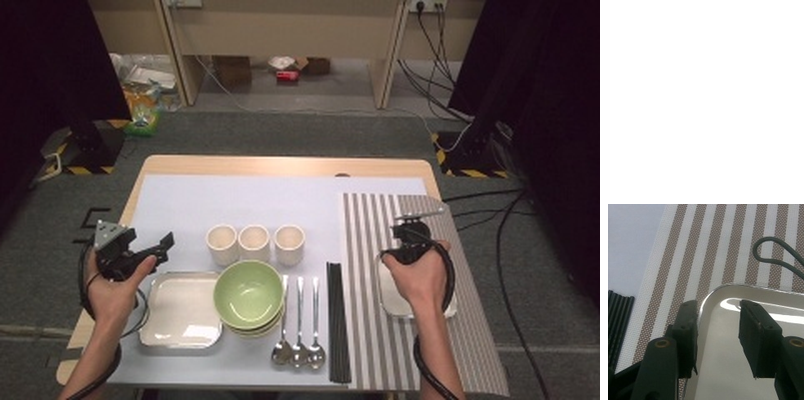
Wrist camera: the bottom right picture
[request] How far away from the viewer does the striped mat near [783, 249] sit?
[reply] about 18.2 cm
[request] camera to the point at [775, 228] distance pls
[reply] about 18.9 cm
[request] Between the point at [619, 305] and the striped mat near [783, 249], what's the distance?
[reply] about 17.8 cm
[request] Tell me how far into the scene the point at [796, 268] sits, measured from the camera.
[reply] about 17.7 cm
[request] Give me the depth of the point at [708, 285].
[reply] about 17.9 cm
